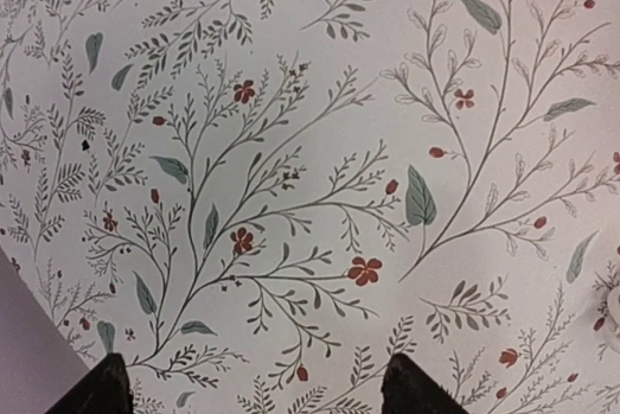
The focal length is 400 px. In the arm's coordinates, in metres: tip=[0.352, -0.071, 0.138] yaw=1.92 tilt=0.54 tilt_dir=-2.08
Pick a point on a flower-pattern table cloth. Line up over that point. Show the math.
Flower-pattern table cloth: pixel (264, 166)
Where the gripper would land: (344, 255)
Gap right in the image: about -0.049 m
Gap up in the image: about 0.049 m
Image right, in the arm's axes = (cos(yaw), sin(yaw)) = (cos(1.92), sin(1.92)) = (-0.342, 0.940)
Image up, in the arm's axes = (-sin(yaw), cos(yaw)) = (-0.940, -0.342)
Move = gap right * image right + gap up * image up = -0.049 * (-0.342, 0.940) + 0.049 * (-0.940, -0.342) = (-0.029, -0.063) m
New position = tip + move = (0.352, -0.071) + (-0.029, -0.063) = (0.323, -0.134) m
Distance to move = sqrt((-0.029)^2 + (-0.063)^2) = 0.069 m
Lined up already (within 0.02 m)? 0.069 >= 0.02, so no
